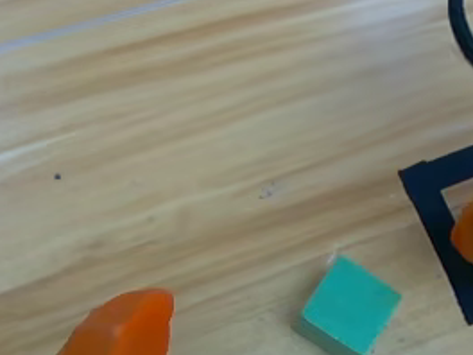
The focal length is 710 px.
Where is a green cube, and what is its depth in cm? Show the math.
Location: (350, 311)
Endpoints: (321, 349), (372, 273)
Span in pixels = √((372 - 321)² + (349 - 273)²) = 92 px
Physical span ≈ 4.9 cm
Depth = focal length × physical span / span in pixels = 710 × 4.9 / 92 = 37.8 cm
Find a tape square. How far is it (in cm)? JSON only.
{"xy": [443, 228], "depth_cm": 42.8}
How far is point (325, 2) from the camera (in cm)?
45.6
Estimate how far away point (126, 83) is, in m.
0.421
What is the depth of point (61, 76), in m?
0.417
